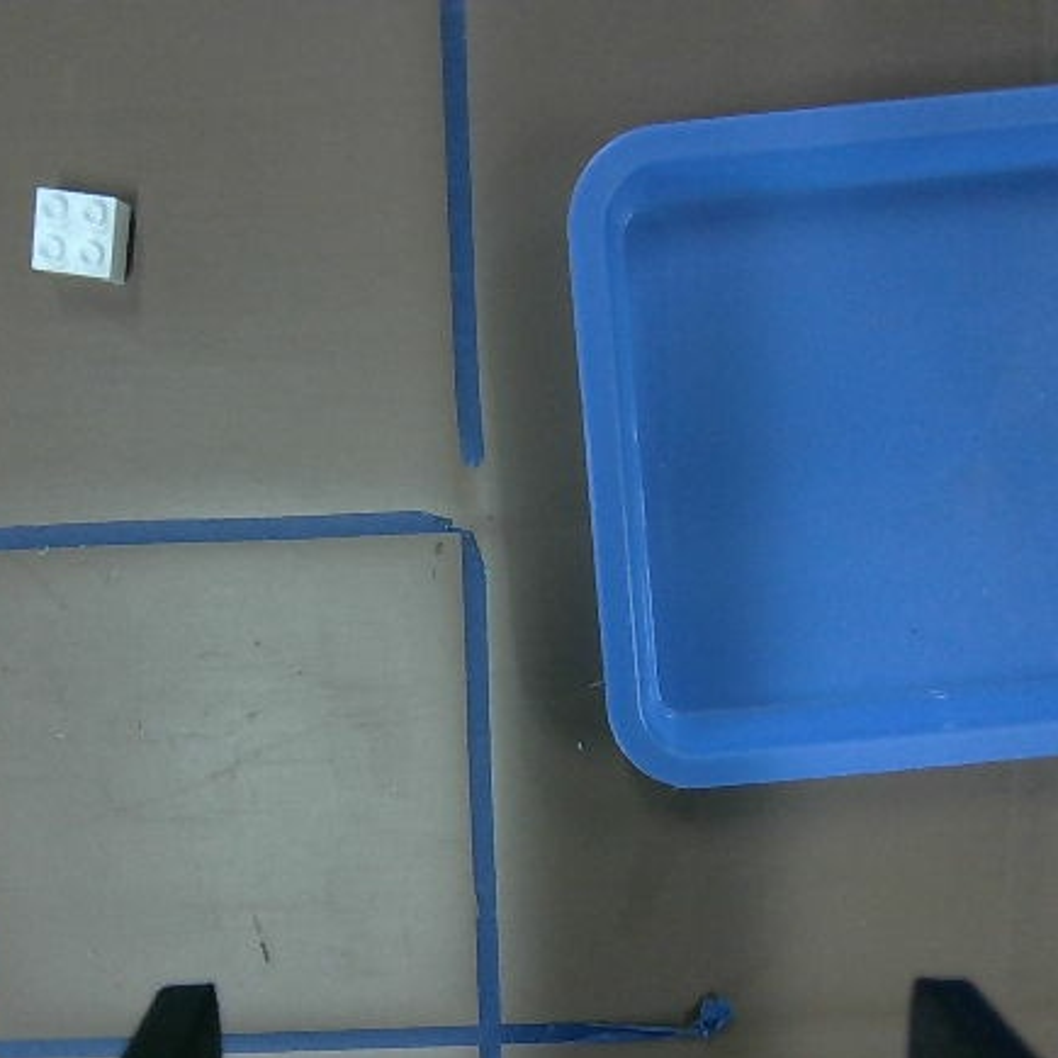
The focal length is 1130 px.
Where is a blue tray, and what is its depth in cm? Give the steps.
Pixel: (918, 353)
Endpoints: (907, 103), (962, 760)
Apparent span = sqrt((962 - 907)**2 + (760 - 103)**2) = 659 px
Real span ~ 26.3 cm
Distance from the camera = focal length * real span / apparent span = 1130 * 26.3 / 659 = 45.1 cm
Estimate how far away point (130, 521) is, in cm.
49.3
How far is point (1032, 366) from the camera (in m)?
0.475
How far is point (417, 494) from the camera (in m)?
0.489
